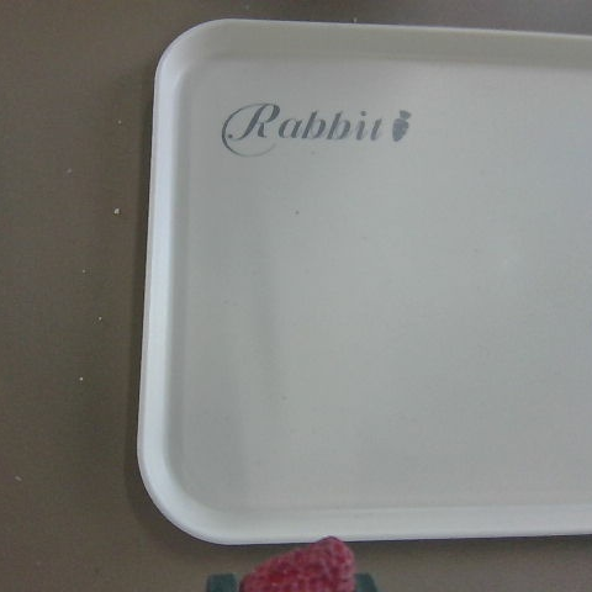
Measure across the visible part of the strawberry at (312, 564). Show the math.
True span: about 2.3 cm
Endpoints: (262, 564), (354, 564)
Span in the image = 354 - 262 = 92 px
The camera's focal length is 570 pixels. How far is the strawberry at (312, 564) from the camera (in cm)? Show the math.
Distance from the camera = focal length * true span / span in the image = 570 * 2.3 / 92 = 14.2 cm
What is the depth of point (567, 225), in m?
0.258
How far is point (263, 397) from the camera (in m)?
0.224
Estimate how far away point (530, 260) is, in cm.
25.1
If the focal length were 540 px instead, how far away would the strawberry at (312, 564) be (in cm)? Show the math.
Distance from the camera = focal length * true span / span in the image = 540 * 2.3 / 92 = 13.5 cm
